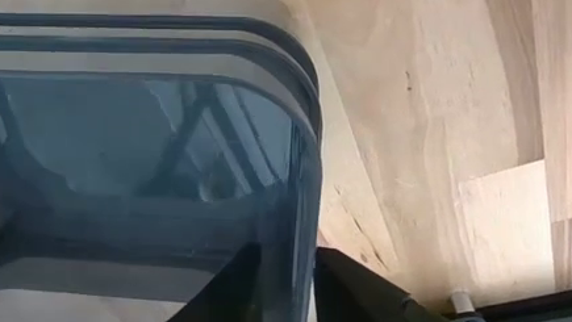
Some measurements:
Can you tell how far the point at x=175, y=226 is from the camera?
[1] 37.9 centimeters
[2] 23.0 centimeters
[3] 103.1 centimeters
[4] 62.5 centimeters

[2] 23.0 centimeters

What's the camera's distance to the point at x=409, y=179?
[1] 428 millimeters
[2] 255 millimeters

[2] 255 millimeters

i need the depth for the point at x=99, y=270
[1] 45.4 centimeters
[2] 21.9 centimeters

[2] 21.9 centimeters

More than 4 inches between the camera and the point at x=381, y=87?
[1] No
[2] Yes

[2] Yes

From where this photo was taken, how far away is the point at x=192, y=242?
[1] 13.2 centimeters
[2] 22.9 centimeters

[2] 22.9 centimeters

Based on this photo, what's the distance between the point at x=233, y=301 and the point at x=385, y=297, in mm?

27 millimeters.

